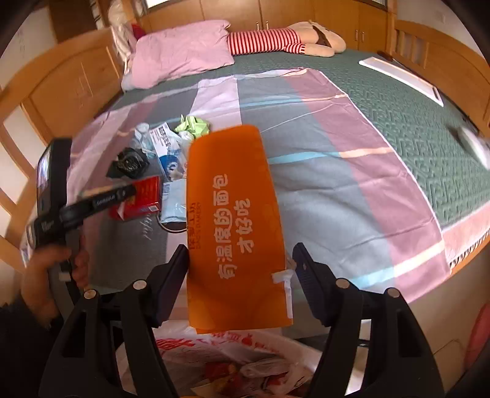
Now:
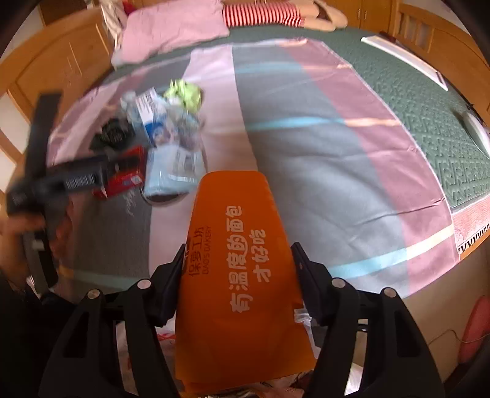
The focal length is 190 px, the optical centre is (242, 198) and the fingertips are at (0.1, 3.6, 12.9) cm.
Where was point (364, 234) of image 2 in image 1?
[353, 257]
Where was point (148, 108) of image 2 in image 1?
[162, 141]
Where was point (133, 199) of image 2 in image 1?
[150, 225]
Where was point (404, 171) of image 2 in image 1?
[393, 197]
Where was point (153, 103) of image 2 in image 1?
[167, 138]
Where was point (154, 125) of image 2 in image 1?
[168, 158]
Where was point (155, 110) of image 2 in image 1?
[168, 144]
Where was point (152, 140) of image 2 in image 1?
[166, 172]
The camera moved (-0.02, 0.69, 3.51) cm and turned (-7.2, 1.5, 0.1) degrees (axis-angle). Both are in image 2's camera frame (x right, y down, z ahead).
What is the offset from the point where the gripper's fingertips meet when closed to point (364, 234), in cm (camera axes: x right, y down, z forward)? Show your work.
Match in image 1: (353, 257)
Lens distortion: noticeable, but triangulation still works here
Without the rotation = (353, 257) rotated by (7.2, -1.5, -0.1) degrees = (343, 231)
Disparity in x = 343 − 364 = -21 px
Pixels from centre = 343 − 242 = 101 px
Depth = (focal length × move right − pixels from centre × move ahead) ÷ disparity = (190 × (-0.02) − 101 × 3.51) ÷ (-21) = (-3.8 − 354.51) ÷ (-21) = -358.31 ÷ (-21) = 17.1 cm
Right of the camera ≈ 13.2 cm
Down from the camera ≈ 3.9 cm
Offset = (right, down, depth) − fingertips = (13.2, 3.9, 17.1) − (0.1, 3.6, 12.9) = (13.1, 0.3, 4.2) cm
Between the fingers? no
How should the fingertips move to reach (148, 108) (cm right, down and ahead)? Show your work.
Match in image 1: (162, 141)
Lens distortion: too large to triangulate
Depth by eye ≈ 24.8 cm
Right of the camera ≈ -14.9 cm
Down from the camera ≈ -14.3 cm
Offset = (right, down, depth) − fingertips = (-14.9, -14.3, 24.8) − (0.1, 3.6, 12.9) = (-15.0, -17.9, 11.9) cm
Between the fingers? no
